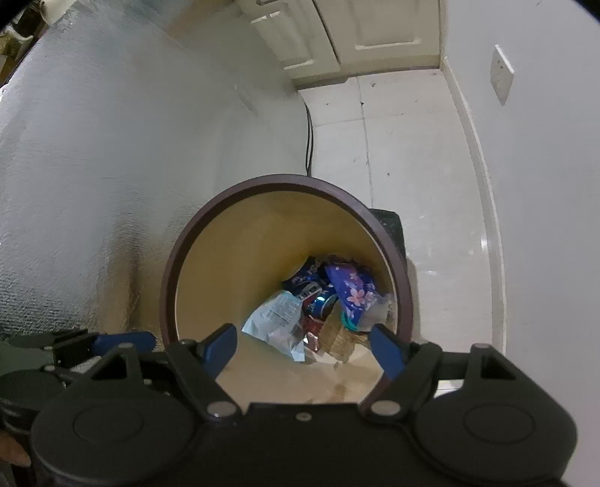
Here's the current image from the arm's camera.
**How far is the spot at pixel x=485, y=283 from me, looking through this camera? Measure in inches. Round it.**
24 in

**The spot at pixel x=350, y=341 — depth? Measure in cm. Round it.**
44 cm

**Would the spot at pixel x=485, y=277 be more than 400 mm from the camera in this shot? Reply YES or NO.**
YES

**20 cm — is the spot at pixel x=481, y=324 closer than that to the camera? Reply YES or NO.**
NO

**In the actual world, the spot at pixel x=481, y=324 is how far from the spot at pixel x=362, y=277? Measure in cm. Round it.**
44 cm

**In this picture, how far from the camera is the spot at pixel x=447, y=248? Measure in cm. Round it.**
65 cm

